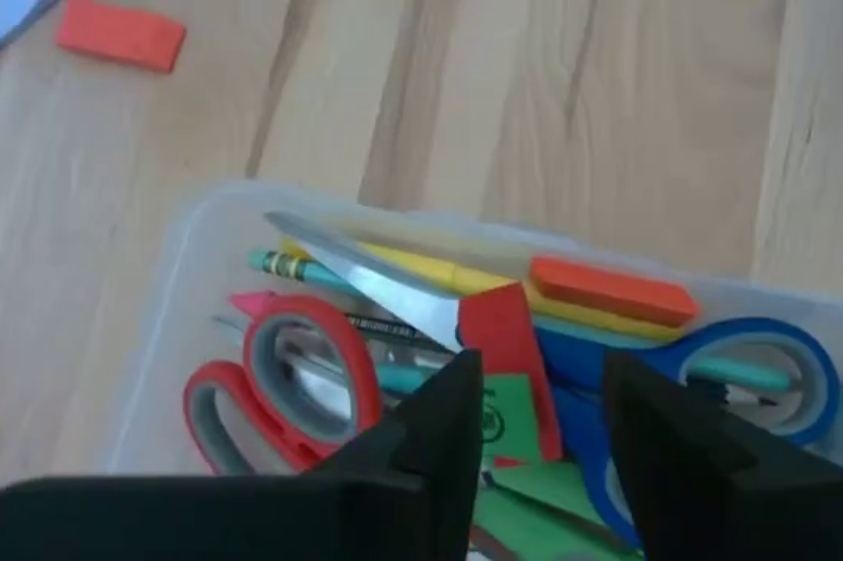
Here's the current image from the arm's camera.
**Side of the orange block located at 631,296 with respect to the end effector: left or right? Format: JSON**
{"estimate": "right"}

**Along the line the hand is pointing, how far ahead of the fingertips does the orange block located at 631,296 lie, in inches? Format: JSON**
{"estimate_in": 1.3}

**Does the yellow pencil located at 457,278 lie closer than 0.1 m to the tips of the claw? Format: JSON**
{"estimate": true}

